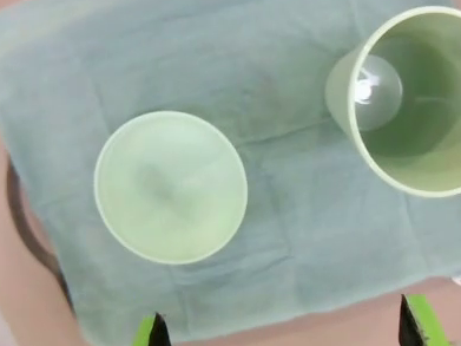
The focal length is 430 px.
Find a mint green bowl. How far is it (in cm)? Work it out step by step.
Pixel: (170, 187)
Edges: (94, 187), (247, 187)
Apparent size = 247 - 94 = 153 px
Physical size ≈ 11.8 cm
Depth = focal length · physical size / apparent size = 430 · 11.8 / 153 = 33.2 cm
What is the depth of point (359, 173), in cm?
35.9
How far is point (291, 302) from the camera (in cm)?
37.0
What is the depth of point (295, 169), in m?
0.356
